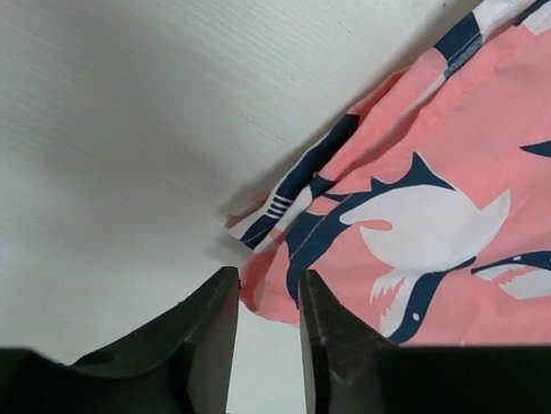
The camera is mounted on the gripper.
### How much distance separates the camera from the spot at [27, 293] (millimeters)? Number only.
219

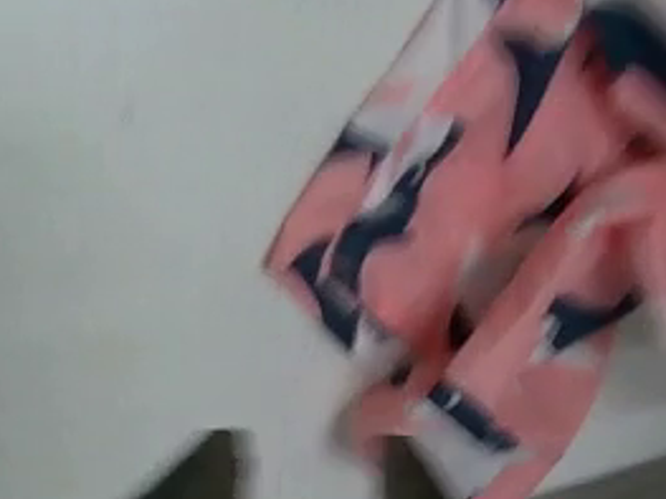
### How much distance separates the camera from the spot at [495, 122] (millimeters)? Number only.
391

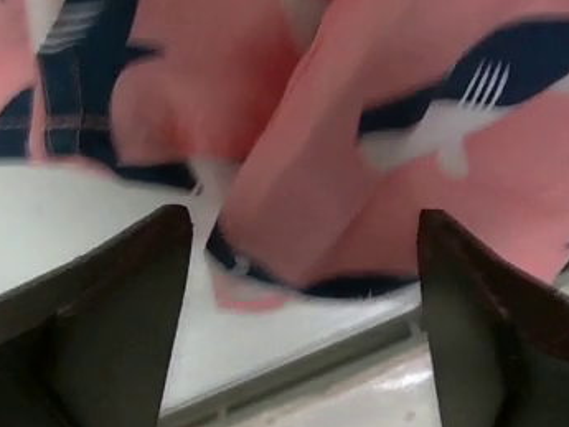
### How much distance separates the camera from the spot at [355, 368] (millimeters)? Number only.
278

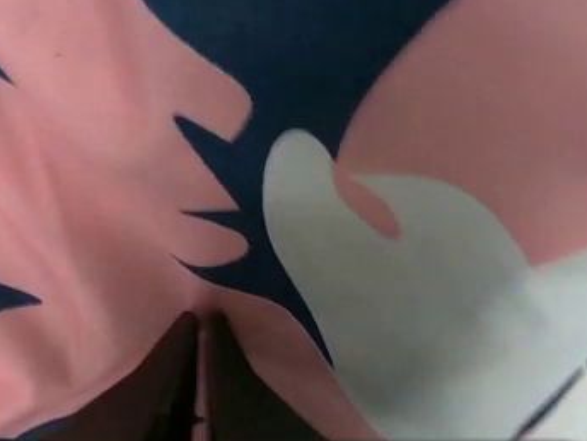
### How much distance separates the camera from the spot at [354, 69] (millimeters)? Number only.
113

